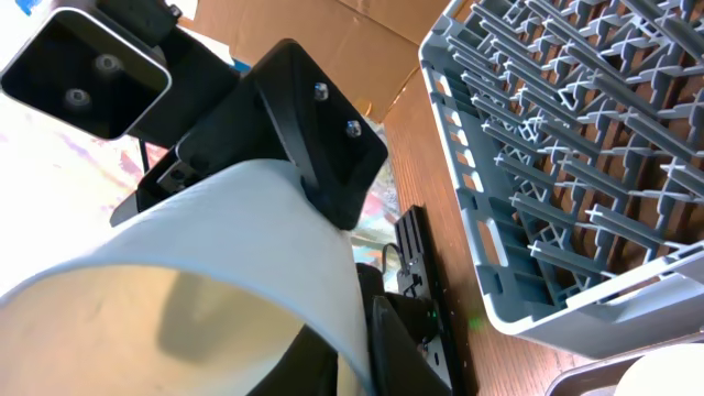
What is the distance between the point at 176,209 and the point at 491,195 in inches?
15.01

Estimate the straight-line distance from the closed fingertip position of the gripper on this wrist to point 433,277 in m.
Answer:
0.443

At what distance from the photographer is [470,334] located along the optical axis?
1.438 feet

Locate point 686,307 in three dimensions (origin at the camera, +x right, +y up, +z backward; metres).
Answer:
(0.220, -0.072, -0.230)

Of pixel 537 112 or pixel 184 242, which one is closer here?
pixel 184 242

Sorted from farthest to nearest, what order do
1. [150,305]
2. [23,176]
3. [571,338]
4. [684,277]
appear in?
[23,176] → [571,338] → [684,277] → [150,305]

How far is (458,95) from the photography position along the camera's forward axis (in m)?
0.524

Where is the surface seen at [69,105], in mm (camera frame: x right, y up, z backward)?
(-108, 35, -137)

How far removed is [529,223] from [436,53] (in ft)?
1.044

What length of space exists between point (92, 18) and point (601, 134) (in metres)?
0.408

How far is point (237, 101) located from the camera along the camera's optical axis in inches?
5.87

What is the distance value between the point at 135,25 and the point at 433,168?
53.9 cm

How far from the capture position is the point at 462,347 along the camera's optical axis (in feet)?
1.456

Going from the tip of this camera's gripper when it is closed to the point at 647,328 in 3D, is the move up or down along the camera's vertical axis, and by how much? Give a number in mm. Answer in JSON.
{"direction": "down", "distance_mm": 60}

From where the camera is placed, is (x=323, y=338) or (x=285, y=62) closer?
(x=323, y=338)

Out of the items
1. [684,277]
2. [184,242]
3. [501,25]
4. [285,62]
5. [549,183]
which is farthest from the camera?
[501,25]

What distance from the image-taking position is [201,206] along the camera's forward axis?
0.270 feet

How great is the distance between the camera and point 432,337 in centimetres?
46.8

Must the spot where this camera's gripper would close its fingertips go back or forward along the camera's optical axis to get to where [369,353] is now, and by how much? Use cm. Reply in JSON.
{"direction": "back", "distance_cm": 2.0}

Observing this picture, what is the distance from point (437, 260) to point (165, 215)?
501 mm

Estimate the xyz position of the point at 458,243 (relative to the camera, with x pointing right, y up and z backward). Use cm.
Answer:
(15.6, -6.7, -50.8)

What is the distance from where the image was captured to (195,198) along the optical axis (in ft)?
0.285

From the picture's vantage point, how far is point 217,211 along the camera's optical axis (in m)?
0.080

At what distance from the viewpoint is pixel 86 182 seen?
105.9cm

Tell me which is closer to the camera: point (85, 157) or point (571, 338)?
point (571, 338)

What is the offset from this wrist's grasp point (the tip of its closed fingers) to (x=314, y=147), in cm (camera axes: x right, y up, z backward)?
(-1.1, 5.0, -1.7)

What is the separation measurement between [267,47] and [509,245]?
66.0 cm
